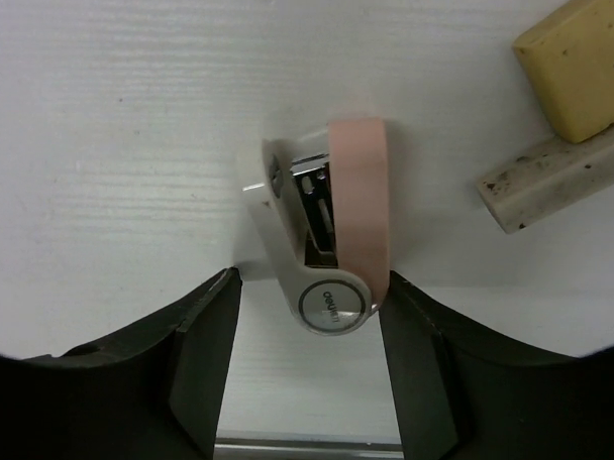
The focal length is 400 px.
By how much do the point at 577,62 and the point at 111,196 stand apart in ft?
0.479

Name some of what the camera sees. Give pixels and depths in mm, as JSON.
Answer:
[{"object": "small pink-and-white stapler", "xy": [354, 205], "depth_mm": 108}, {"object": "yellow eraser", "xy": [583, 64], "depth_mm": 99}, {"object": "speckled beige stick", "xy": [551, 181], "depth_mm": 107}]

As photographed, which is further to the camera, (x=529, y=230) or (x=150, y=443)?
(x=529, y=230)

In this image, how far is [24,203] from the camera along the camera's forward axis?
14.2 centimetres

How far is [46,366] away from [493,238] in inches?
5.27

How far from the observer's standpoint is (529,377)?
0.047m

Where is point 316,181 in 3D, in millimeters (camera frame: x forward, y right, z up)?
(115, 3, 14)

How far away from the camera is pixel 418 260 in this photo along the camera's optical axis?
14.4 cm

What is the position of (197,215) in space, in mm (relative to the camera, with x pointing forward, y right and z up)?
(141, -39, 5)

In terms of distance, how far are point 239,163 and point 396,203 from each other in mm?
53

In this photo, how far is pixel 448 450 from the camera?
7.4 cm

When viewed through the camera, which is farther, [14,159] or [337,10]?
[14,159]

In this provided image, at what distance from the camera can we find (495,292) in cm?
14.9

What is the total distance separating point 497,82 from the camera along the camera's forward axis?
11.3 cm

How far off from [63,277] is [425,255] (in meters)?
0.141

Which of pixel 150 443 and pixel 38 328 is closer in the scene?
pixel 150 443

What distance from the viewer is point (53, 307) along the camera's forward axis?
16.6cm

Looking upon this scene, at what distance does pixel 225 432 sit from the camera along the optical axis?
0.202 meters
